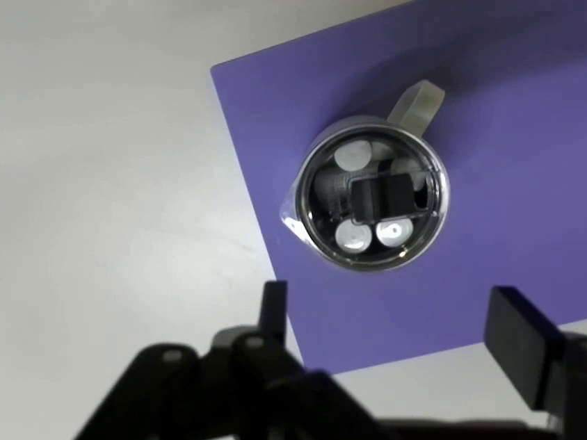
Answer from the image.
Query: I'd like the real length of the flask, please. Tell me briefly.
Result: The object referred to as the flask is roughly 12.2 centimeters long.
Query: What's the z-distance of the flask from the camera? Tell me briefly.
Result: In camera coordinates, the flask has a depth of 29.5 centimeters.
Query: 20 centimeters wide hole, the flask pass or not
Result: yep
